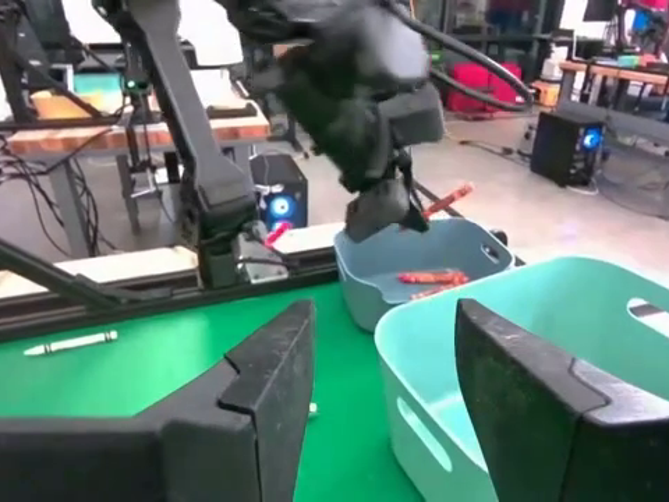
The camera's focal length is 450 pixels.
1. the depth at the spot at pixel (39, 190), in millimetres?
1747 millimetres.
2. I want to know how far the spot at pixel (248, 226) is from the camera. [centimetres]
58.8 centimetres.
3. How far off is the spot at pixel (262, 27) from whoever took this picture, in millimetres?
352 millimetres.
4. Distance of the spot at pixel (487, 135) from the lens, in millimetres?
4507 millimetres.
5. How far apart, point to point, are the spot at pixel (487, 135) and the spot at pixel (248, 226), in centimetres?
440.0 centimetres.
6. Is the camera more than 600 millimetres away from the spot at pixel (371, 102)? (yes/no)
No.
